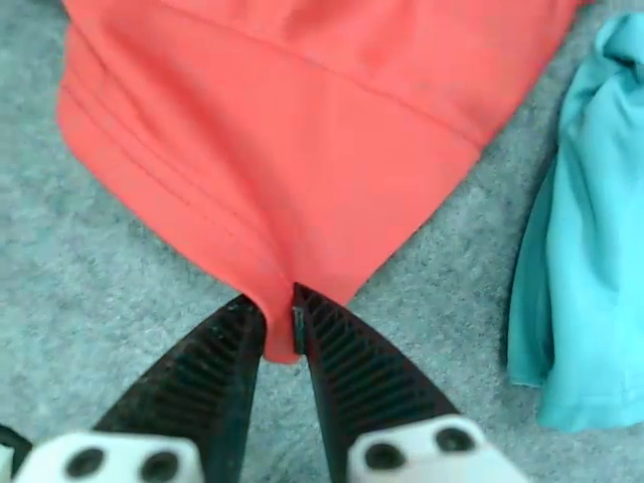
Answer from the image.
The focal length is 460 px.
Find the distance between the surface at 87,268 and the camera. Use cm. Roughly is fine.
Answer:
Looks like 17 centimetres.
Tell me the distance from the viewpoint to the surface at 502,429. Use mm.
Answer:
Around 225 millimetres.
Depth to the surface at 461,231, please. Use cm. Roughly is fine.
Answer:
19 centimetres, roughly.
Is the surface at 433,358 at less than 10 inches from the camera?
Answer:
yes
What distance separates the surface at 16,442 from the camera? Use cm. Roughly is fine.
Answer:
Depth: 17 centimetres.
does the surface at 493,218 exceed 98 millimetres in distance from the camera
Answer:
yes
